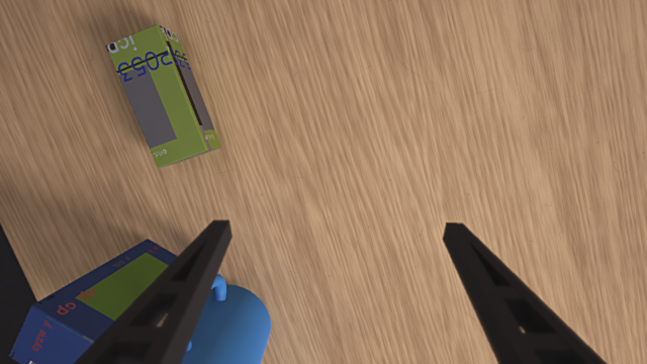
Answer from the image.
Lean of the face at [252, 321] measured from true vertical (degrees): 1
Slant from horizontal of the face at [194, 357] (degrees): 90
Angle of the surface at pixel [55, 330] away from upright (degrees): 90
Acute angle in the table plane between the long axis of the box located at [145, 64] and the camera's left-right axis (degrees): 71
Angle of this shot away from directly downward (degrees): 11
